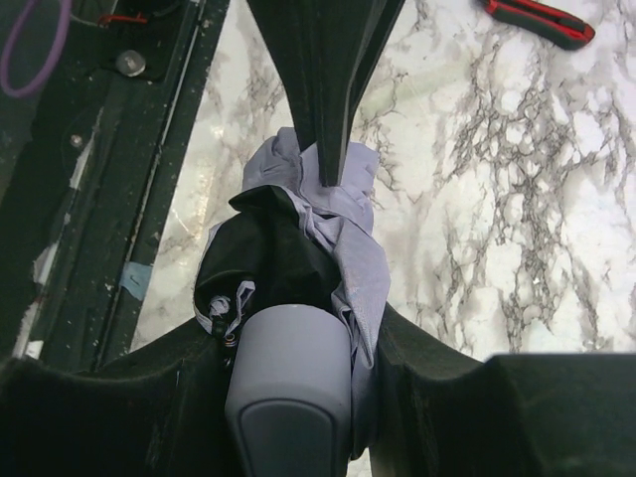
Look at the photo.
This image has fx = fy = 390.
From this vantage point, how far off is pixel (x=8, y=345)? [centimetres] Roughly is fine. 35 cm
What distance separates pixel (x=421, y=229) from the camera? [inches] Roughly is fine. 17 in
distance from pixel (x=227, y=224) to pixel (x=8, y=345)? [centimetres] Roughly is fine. 37 cm
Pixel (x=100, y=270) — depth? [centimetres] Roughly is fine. 38 cm
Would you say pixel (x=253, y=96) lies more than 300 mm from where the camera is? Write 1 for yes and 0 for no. 1
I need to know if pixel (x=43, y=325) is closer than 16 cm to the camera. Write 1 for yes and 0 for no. 0
